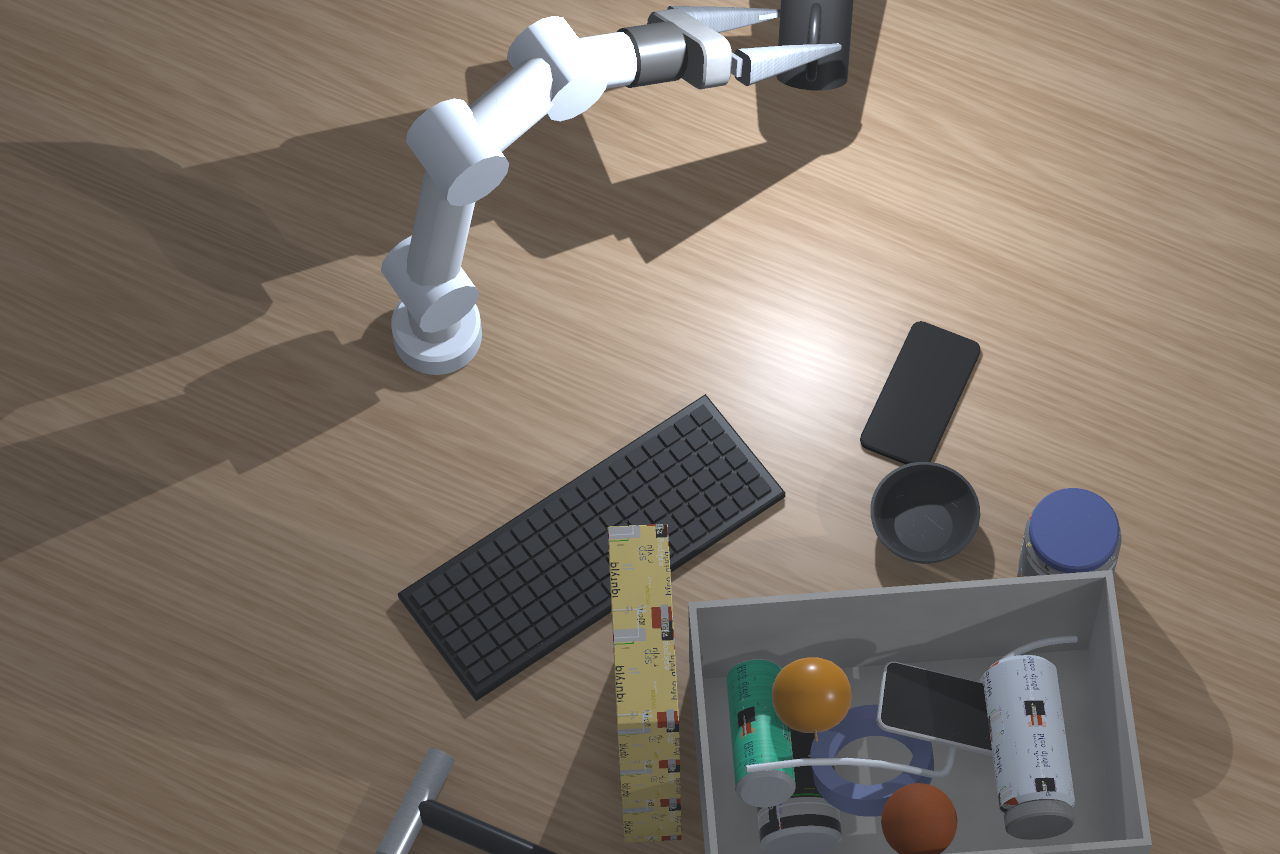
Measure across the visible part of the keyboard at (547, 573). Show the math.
Real size ≈ 35.7 cm
Edge pixels: (436, 647), (745, 443)
Apparent size = √((745 − 436)² + (647 − 443)²) = 370 px
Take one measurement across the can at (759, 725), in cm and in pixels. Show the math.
Real size ≈ 14.0 cm
Edge pixels: (754, 658), (767, 806)
Apparent size = √((767 − 754)² + (806 − 658)²) = 149 px
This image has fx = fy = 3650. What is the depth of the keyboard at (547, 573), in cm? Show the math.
Depth = focal length × real size / apparent size = 3650 × 35.7 / 370 = 352.2 cm
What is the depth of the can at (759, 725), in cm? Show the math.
Depth = focal length × real size / apparent size = 3650 × 14.0 / 149 = 343.0 cm
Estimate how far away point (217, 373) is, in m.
3.559
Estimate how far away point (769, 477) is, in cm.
348.3
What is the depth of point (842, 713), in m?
3.232
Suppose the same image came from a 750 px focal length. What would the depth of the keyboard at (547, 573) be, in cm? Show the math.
Depth = focal length × real size / apparent size = 750 × 35.7 / 370 = 72.4 cm
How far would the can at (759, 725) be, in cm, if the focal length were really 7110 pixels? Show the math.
Depth = focal length × real size / apparent size = 7110 × 14.0 / 149 = 668.1 cm
